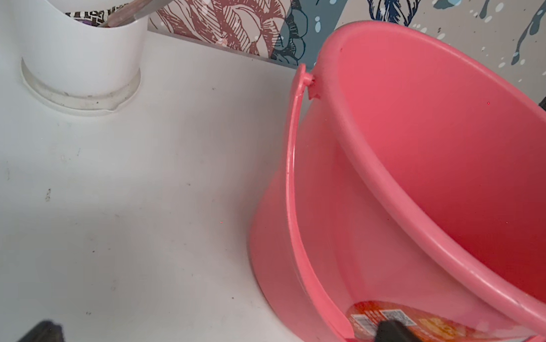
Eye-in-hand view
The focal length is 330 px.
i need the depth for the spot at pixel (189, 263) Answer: Seen from the camera, the spot at pixel (189, 263) lies at a depth of 28.1 centimeters.
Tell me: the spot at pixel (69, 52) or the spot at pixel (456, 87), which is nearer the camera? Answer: From the camera's viewpoint, the closer of the spot at pixel (69, 52) and the spot at pixel (456, 87) is the spot at pixel (69, 52).
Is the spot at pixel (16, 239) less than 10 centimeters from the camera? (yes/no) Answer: no
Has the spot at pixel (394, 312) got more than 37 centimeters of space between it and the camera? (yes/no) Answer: no
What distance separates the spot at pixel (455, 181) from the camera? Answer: The distance between the lens and the spot at pixel (455, 181) is 32.6 centimeters.
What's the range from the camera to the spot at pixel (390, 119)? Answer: The spot at pixel (390, 119) lies at roughly 32.4 centimeters from the camera.
